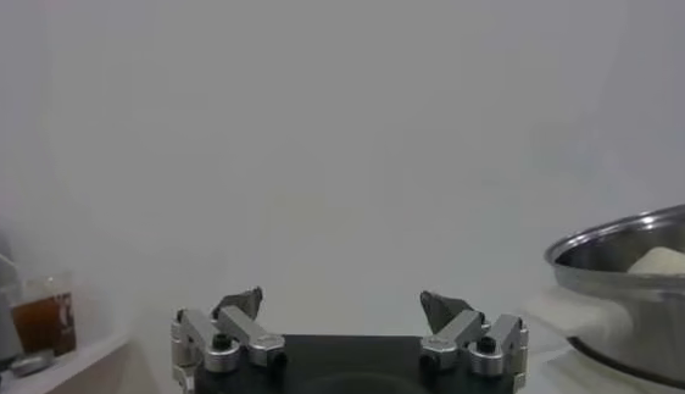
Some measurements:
Check which of the point at (x=563, y=376) and the point at (x=227, y=283) is farther from the camera.

the point at (x=227, y=283)

From the camera, how far is the point at (x=11, y=64)? [meters]

0.685 m

How far away does the point at (x=674, y=295) sit from the point where this was shot? [meters]

0.263 m

